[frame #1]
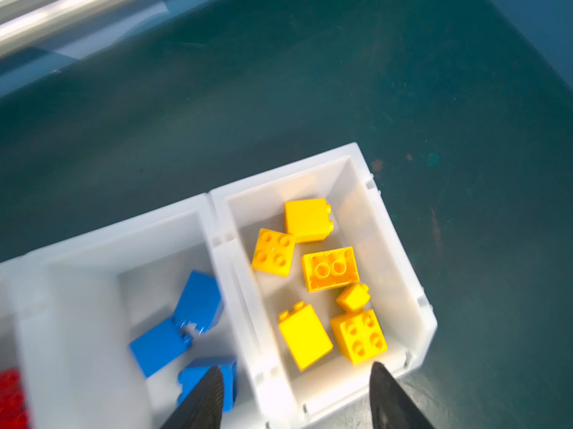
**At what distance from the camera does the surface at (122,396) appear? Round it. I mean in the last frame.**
18 centimetres

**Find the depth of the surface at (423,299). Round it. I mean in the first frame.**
16 centimetres

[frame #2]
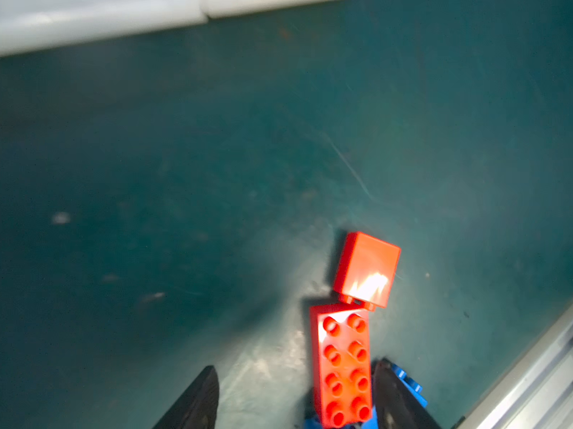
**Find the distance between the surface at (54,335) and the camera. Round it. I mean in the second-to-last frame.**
15 centimetres

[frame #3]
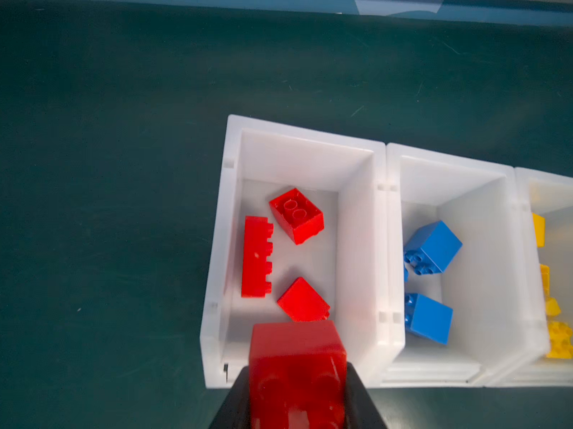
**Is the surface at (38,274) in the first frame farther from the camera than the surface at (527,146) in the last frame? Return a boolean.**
false

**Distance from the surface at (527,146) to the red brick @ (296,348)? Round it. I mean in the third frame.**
41 centimetres

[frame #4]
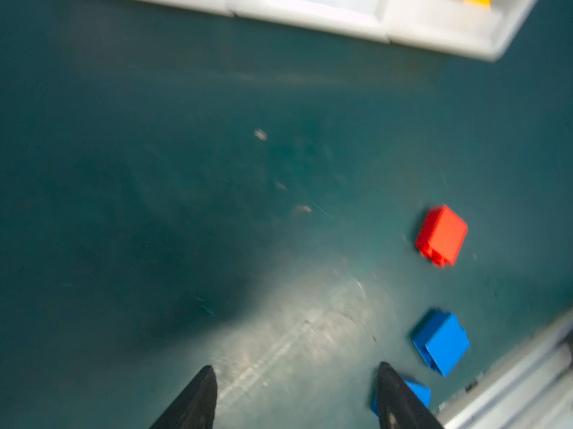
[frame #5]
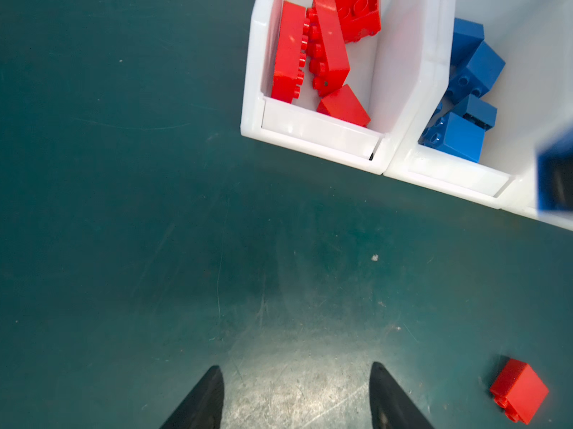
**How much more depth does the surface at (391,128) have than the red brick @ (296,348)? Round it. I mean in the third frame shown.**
21 centimetres

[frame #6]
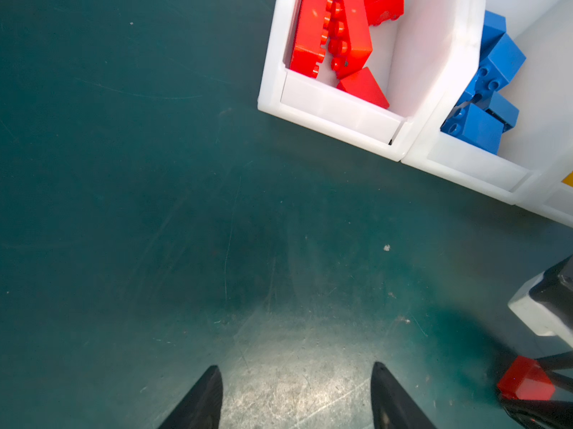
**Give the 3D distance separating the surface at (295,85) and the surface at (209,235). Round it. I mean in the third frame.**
18 centimetres

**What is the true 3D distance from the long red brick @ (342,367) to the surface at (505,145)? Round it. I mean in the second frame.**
20 centimetres

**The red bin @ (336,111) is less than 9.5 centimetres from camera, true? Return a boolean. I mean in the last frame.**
false

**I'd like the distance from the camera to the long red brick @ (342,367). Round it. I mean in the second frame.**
14 centimetres

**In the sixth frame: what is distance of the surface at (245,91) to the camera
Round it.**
21 centimetres

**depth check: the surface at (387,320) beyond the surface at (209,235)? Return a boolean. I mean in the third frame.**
false

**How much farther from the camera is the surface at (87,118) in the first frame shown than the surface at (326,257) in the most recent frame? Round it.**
7 centimetres

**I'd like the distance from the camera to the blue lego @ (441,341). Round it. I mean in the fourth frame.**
19 centimetres

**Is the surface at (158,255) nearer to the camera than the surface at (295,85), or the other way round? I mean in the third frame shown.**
the surface at (158,255)

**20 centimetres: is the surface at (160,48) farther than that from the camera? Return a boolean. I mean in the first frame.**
true

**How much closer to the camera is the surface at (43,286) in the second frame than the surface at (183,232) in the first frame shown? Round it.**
7 centimetres

